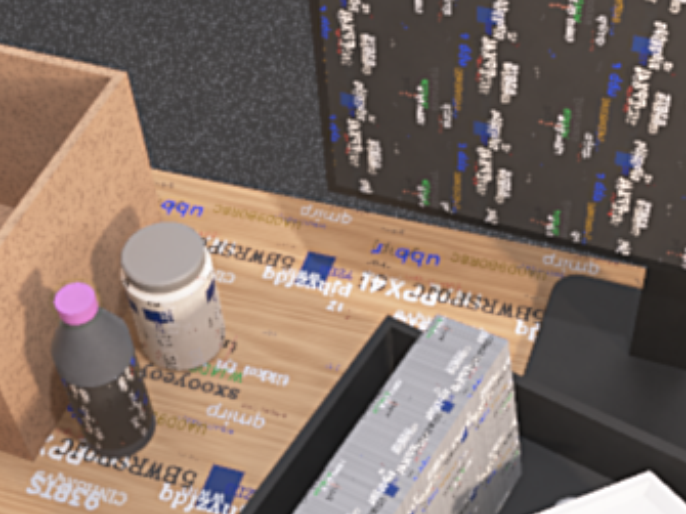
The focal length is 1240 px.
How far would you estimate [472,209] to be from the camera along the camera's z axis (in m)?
1.00

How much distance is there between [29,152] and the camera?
117.1cm

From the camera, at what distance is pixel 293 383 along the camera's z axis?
1.10 metres

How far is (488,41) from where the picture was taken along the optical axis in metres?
0.86

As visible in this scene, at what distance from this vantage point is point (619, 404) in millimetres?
1051

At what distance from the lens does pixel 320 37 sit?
92.1cm

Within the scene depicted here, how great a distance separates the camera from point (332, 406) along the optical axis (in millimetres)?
991

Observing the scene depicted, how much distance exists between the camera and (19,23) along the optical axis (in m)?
2.52

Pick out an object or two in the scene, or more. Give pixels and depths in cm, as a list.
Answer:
- jar (173,295): 103.2 cm
- bottle (101,375): 96.8 cm
